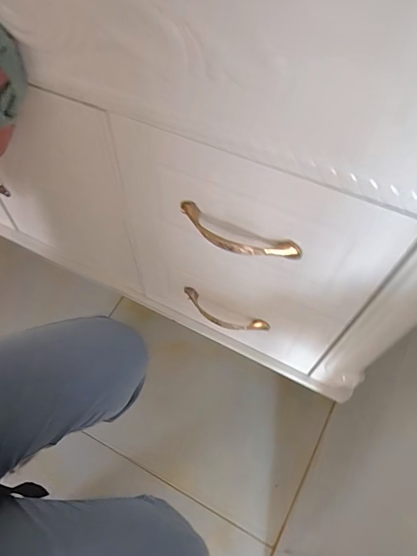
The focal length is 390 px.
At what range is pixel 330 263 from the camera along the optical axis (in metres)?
0.347

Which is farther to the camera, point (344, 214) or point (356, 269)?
point (356, 269)

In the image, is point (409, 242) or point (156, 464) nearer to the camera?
point (409, 242)

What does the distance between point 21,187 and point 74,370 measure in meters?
0.262

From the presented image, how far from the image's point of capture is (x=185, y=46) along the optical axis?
261 mm

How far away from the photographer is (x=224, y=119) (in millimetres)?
290

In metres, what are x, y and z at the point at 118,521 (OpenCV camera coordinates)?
(-0.101, 0.279, 0.406)

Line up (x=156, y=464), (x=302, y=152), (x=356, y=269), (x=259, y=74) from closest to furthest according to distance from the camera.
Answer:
(x=259, y=74)
(x=302, y=152)
(x=356, y=269)
(x=156, y=464)

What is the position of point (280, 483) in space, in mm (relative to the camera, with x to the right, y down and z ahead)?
(141, 399, 733)

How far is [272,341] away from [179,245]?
17.5 centimetres

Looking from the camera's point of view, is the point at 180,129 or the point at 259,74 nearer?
the point at 259,74

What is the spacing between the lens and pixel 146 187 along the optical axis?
389 millimetres

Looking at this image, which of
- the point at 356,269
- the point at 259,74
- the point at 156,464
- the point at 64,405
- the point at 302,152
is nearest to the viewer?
the point at 259,74

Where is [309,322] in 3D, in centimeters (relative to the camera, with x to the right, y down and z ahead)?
(10.5, 4.9, 42.7)

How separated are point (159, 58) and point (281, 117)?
8.8cm

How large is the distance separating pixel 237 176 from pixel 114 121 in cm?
11.3

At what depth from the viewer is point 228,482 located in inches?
29.18

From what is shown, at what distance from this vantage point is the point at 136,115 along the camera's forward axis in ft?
1.045

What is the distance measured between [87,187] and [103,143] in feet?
0.282

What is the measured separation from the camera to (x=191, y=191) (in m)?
0.358

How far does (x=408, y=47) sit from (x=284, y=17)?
6.1 cm

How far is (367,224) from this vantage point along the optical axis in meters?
0.300

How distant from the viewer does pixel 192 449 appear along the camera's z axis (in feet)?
2.546
